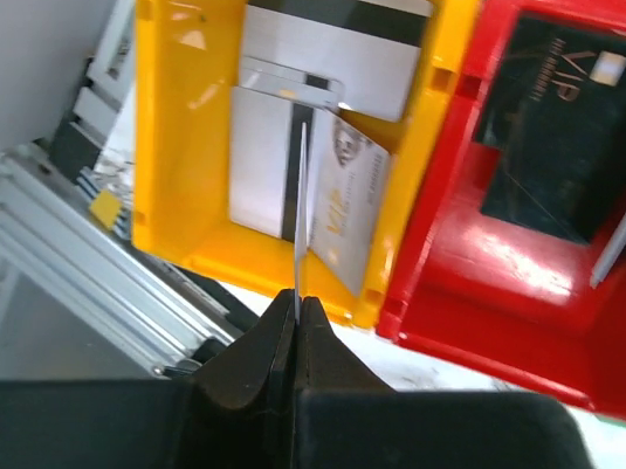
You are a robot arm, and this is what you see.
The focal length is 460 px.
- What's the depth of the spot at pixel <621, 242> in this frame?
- Approximately 0.178 m.
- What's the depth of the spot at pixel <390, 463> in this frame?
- Approximately 0.029 m.
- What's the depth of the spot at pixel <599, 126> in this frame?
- Approximately 0.192 m.
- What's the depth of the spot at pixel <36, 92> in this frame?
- Approximately 0.304 m.
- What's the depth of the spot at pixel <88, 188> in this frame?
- Approximately 0.334 m.
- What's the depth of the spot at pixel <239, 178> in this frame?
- Approximately 0.266 m.
